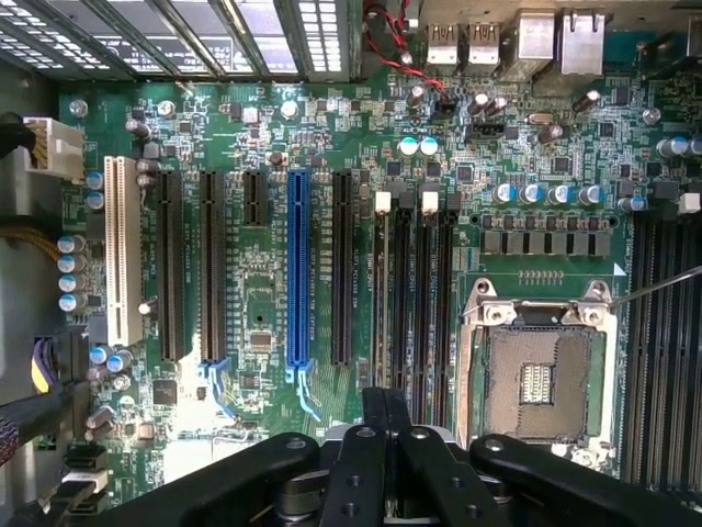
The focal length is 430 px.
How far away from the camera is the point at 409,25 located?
0.176m

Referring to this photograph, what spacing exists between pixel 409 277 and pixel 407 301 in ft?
0.038

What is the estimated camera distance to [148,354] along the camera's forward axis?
0.212m

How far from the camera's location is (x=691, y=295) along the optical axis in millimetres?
206

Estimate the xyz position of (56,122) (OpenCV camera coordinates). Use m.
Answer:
(-0.127, -0.063, 0.184)

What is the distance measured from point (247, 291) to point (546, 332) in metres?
0.146

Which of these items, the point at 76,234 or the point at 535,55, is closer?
the point at 535,55

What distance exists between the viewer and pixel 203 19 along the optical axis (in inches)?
6.29

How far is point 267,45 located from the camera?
171 mm

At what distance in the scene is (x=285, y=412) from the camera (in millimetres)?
213

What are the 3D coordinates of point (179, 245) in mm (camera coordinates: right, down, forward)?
(-82, -11, 206)

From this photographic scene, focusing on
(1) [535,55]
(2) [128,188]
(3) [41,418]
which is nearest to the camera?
(3) [41,418]

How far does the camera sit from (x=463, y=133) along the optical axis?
0.667ft

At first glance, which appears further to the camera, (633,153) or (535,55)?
(633,153)

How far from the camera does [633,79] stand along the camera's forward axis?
201 mm

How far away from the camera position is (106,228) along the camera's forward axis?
0.193 meters

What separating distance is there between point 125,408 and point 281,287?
99 mm

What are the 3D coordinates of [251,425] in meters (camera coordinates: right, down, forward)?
(-0.049, 0.078, 0.213)

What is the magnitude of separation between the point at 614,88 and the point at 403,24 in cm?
10.7

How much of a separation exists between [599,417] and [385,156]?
0.165 m

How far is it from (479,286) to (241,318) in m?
0.116

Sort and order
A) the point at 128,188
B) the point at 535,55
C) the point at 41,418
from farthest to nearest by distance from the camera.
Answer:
the point at 128,188
the point at 535,55
the point at 41,418
